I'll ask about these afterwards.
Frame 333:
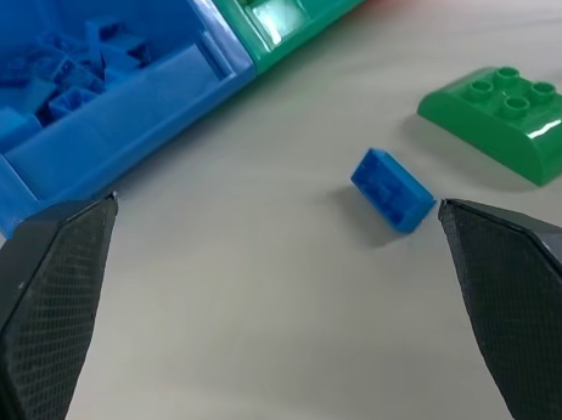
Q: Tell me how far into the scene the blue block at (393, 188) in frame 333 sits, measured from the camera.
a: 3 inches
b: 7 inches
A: b
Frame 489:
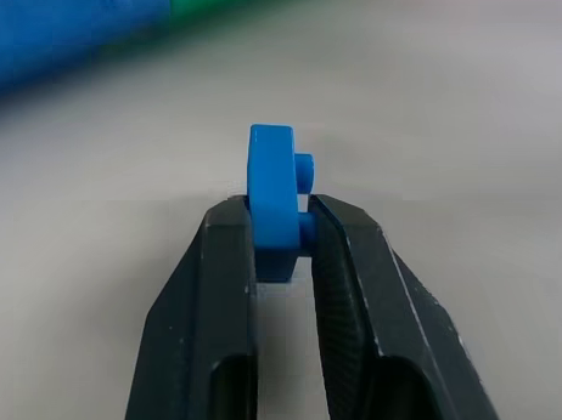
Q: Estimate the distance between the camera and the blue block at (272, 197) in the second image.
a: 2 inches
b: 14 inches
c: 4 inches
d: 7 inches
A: c
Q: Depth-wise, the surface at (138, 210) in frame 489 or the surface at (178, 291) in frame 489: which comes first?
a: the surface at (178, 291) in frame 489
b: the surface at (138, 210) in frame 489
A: a
